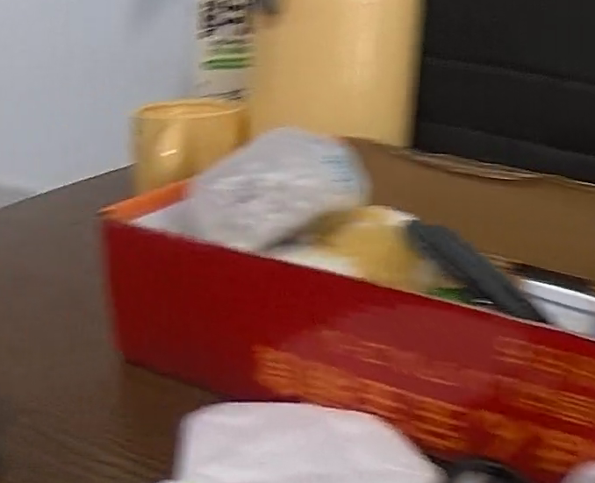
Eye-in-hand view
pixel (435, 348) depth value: 0.21 meters
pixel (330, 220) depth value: 0.30 meters
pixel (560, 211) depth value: 0.39 meters
